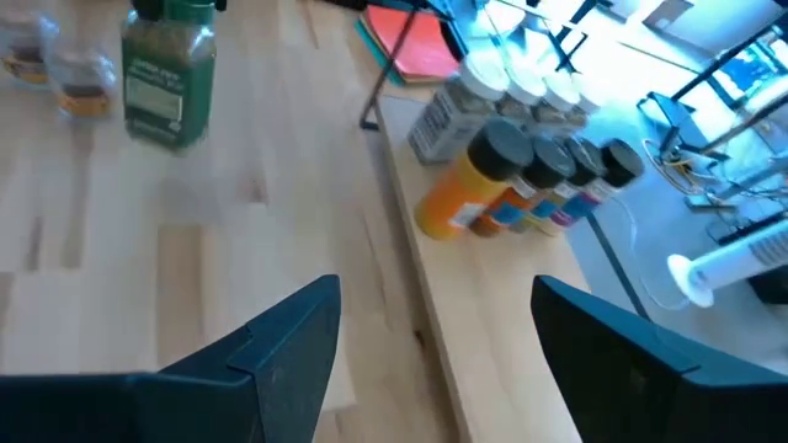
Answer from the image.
Considering only the vertical axis of the image, is the green-lidded jar at <168, 26> down or up from the orange jar at <474, 180>?
=> up
Is the orange jar at <474, 180> narrow enough to fit between gripper fingers that open to 2.1cm? Return a boolean.
=> false
Would a person carrying the green-lidded jar at <168, 26> over to the orange jar at <474, 180> have to move it toward the right or the left side of the photo?
=> right
